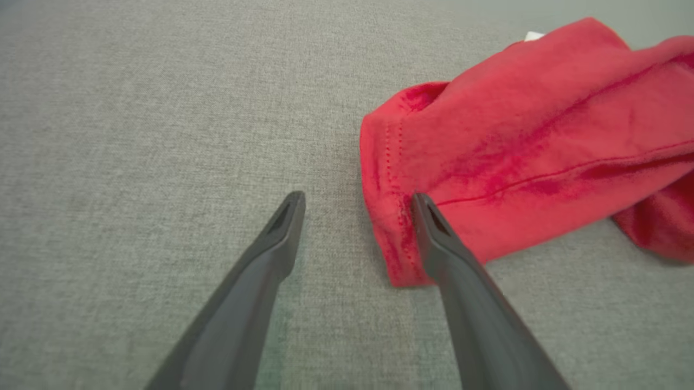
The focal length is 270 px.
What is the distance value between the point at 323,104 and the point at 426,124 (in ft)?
0.216

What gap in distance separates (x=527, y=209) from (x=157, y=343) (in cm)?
15.0

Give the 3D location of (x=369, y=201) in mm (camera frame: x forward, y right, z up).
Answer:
(105, 9, -6)

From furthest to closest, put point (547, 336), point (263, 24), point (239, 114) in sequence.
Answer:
point (263, 24)
point (239, 114)
point (547, 336)

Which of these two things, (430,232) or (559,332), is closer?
(430,232)

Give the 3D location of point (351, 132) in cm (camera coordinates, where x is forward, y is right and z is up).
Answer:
(14.2, 0.2, 2.9)

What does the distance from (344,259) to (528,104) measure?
3.98 inches

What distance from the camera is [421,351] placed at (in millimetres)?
96

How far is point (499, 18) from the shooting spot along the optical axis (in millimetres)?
284

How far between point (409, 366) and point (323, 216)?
0.065 metres

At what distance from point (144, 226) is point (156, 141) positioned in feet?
0.146

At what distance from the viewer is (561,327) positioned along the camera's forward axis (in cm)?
10.6

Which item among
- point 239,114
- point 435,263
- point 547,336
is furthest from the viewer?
point 239,114

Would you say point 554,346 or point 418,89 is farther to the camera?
point 418,89

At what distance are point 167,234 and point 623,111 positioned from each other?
0.207 m

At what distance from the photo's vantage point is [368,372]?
0.091 m

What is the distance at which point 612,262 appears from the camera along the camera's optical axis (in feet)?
0.404

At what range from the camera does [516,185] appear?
0.115 meters

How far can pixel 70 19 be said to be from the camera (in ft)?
0.608

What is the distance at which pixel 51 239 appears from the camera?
9.6 centimetres

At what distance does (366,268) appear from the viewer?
10.7cm

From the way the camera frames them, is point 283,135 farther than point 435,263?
Yes

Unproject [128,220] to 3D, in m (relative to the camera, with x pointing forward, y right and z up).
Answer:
(0.104, -0.088, -0.013)
